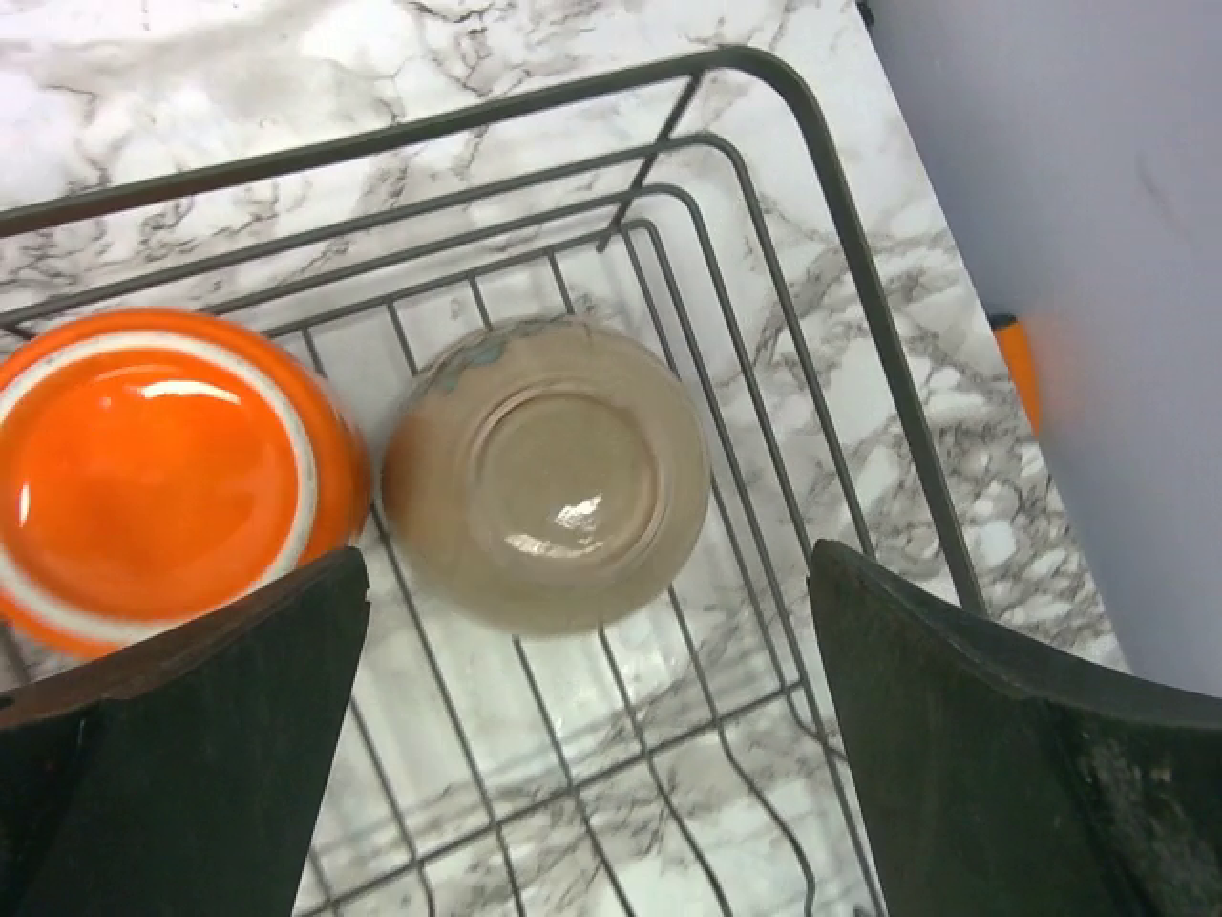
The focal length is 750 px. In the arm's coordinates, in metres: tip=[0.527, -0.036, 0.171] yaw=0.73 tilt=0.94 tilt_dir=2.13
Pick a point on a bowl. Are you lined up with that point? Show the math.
Bowl: pixel (548, 472)
Spot straight below the gripper: (548, 545)
Offset right in the picture ≈ 0.000 m
Offset up in the picture ≈ 0.020 m
Picture right, in the arm's axes = (cos(yaw), sin(yaw)) = (cos(0.73), sin(0.73)) = (0.745, 0.667)
Picture up, in the arm's axes = (-sin(yaw), cos(yaw)) = (-0.667, 0.745)
Move = offset right * picture right + offset up * picture up = 0.000 * (0.745, 0.667) + 0.020 * (-0.667, 0.745) = (-0.013, 0.015) m
New position = tip + move = (0.527, -0.036) + (-0.013, 0.015) = (0.514, -0.021) m
Length of the move = sqrt((-0.013)^2 + 0.015^2) = 0.01985 m
Lined up (within 0.02 m)? 0.01985 < 0.02, so yes
